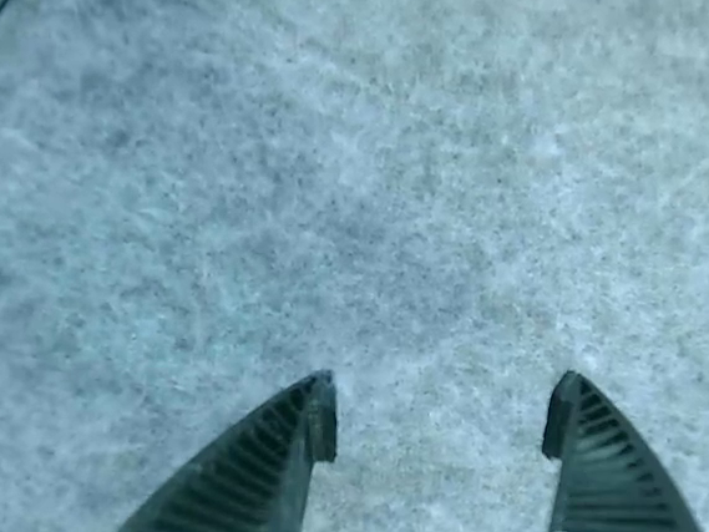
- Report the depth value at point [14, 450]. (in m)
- 0.138 metres
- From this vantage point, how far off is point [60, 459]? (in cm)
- 13.9 centimetres
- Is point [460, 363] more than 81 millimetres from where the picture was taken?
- yes
